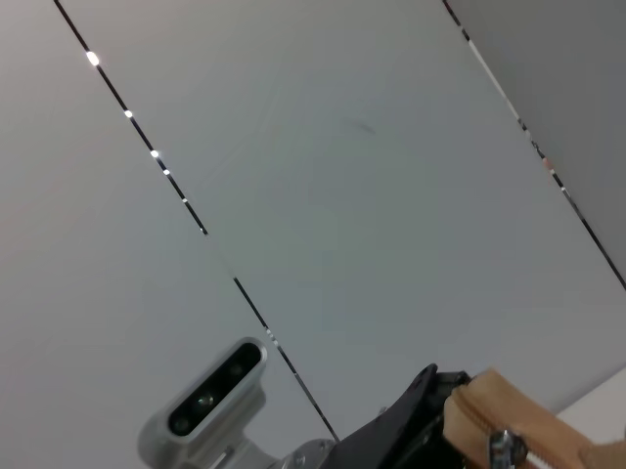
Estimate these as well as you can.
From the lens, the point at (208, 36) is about 71.0 centimeters away.
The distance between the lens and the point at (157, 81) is 70.7 centimeters.
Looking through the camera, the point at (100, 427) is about 71.2 centimeters away.
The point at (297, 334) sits 73.0 centimeters from the camera.
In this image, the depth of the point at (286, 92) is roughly 72.1 centimeters.
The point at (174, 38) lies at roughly 70.7 centimeters from the camera.
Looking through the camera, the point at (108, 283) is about 70.8 centimeters away.
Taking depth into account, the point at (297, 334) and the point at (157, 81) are 34.8 centimeters apart.
